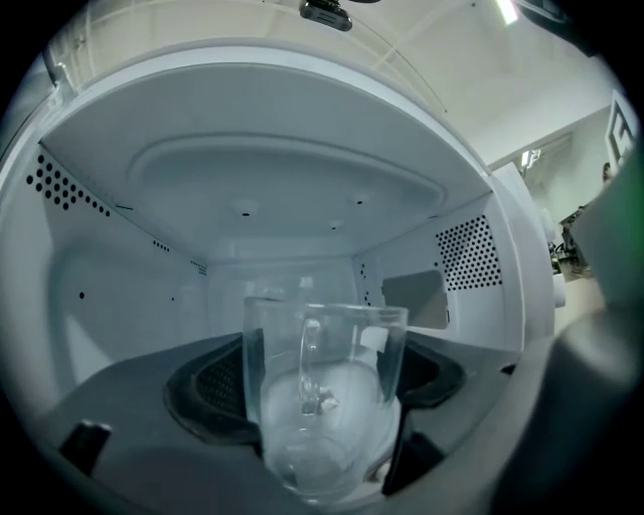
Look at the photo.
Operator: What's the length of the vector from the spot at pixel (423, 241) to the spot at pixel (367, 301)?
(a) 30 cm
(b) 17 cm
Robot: b
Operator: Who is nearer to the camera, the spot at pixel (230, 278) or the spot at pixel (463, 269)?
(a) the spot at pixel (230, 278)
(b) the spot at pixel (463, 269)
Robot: b
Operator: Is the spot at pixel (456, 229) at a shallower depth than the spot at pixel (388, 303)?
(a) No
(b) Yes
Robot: b
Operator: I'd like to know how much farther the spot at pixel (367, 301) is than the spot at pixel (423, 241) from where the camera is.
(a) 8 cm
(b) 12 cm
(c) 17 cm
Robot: b
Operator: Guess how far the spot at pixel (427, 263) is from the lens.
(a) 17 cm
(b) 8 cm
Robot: a
